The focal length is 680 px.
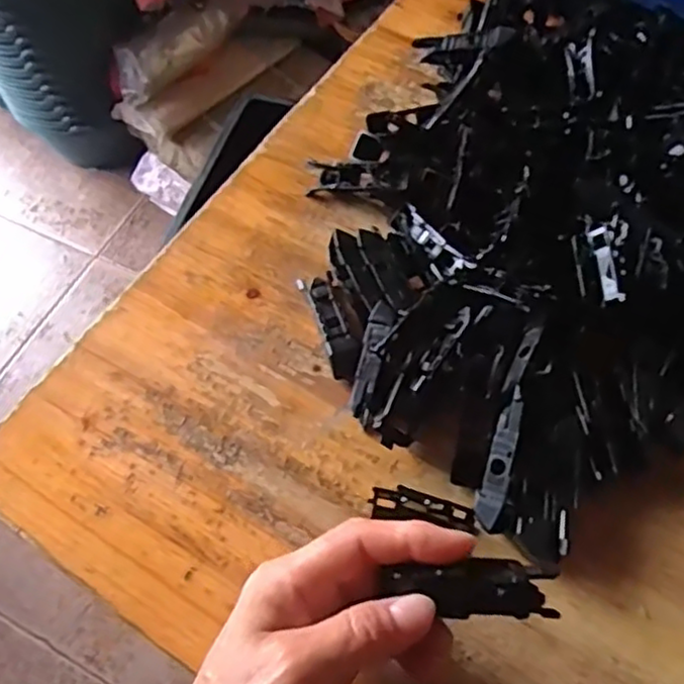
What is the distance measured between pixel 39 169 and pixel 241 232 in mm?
1261

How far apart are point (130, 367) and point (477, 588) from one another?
0.221 metres

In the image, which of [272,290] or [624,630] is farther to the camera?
[272,290]

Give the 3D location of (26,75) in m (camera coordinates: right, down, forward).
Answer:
(-0.563, -0.476, 1.214)

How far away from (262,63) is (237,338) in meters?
1.156

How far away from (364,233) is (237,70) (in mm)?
1104

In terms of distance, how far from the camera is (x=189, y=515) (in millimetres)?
331

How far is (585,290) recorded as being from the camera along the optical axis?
1.132 feet

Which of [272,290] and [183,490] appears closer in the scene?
[183,490]

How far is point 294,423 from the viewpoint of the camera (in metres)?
0.353

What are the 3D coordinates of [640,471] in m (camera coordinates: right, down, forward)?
(0.143, 0.062, 0.328)

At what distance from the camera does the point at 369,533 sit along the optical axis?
10.15 inches

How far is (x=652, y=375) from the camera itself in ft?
1.121

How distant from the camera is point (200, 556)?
322 mm

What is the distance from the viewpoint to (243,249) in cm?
40.7

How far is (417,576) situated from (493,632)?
0.074 meters

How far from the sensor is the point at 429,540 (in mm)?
257

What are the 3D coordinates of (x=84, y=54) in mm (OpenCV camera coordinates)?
(-496, -554, 1311)

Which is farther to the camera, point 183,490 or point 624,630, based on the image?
point 183,490

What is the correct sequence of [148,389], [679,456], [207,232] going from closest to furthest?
[679,456], [148,389], [207,232]

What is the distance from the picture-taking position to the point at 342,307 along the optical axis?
37.8cm

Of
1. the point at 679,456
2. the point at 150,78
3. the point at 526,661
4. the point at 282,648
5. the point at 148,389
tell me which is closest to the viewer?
the point at 282,648

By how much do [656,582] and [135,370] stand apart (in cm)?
28.1
